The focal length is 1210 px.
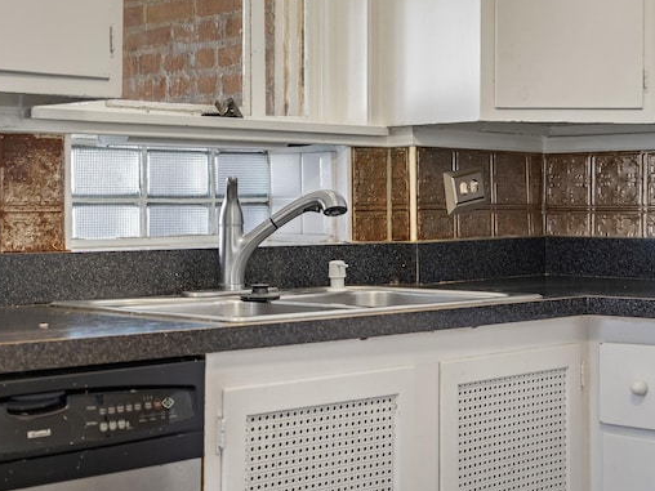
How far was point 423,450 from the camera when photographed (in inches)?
104

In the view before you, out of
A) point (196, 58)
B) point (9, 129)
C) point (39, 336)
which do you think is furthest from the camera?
point (196, 58)

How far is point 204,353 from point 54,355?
1.05 ft

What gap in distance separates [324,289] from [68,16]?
1.13 metres

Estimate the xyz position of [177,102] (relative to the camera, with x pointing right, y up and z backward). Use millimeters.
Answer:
(-384, 366, -3090)

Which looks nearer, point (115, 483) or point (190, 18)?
point (115, 483)

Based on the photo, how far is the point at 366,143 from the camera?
133 inches

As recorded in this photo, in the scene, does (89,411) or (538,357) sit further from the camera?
(538,357)

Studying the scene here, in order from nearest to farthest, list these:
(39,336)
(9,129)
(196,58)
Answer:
(39,336) → (9,129) → (196,58)

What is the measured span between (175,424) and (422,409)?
2.20 feet

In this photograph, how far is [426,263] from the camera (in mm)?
3468

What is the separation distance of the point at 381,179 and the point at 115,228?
2.66ft

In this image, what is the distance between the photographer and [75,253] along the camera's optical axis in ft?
9.05

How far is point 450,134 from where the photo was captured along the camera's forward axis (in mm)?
3522

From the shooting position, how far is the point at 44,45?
2279mm

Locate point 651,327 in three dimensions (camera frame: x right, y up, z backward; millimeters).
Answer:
(789, -201, -2965)

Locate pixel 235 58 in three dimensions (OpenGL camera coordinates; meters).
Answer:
(-0.24, 0.50, -3.20)

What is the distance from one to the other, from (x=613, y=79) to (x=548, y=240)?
0.72 m

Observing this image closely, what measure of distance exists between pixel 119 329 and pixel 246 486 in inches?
15.7

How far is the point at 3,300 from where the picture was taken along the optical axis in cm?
263

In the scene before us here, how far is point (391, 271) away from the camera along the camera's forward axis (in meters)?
3.42

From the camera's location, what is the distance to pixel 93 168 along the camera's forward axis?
9.83ft

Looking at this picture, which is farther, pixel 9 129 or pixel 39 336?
pixel 9 129
